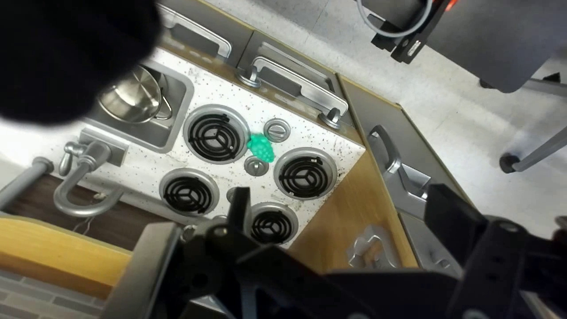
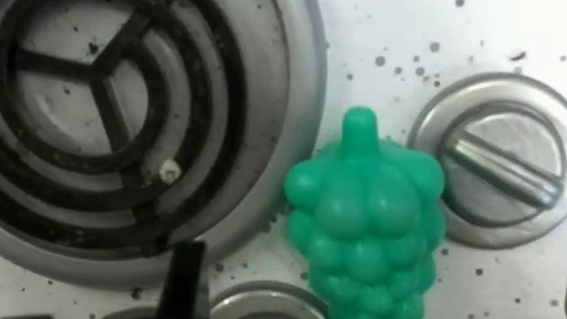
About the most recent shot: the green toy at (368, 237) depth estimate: 18.1 centimeters
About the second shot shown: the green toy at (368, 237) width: 5.2 centimeters
